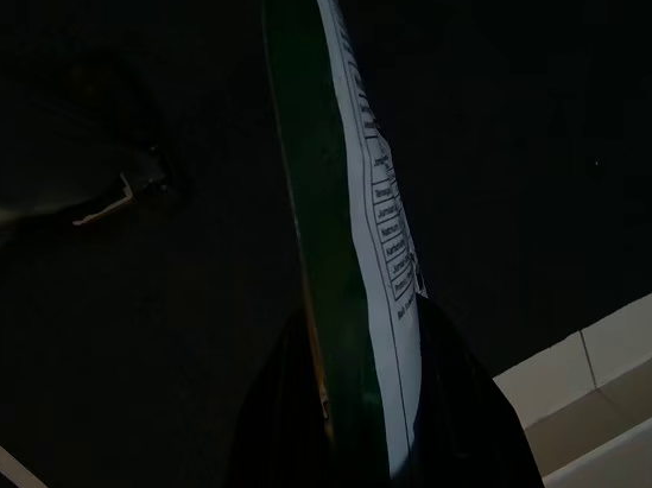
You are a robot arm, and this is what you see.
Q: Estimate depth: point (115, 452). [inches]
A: 22.8 inches
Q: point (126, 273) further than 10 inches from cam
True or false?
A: true
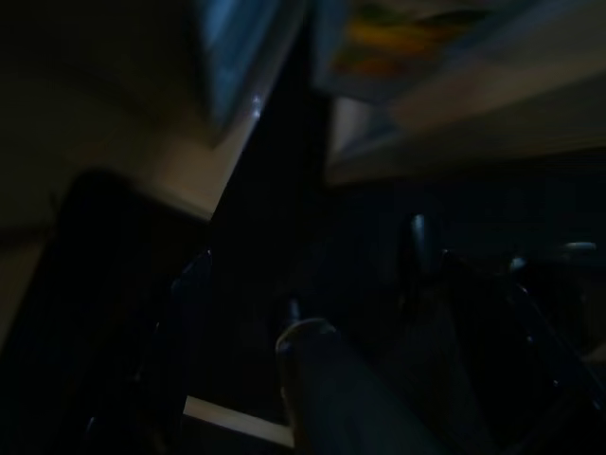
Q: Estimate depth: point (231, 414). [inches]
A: 22.8 inches
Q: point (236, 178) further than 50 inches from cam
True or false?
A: false
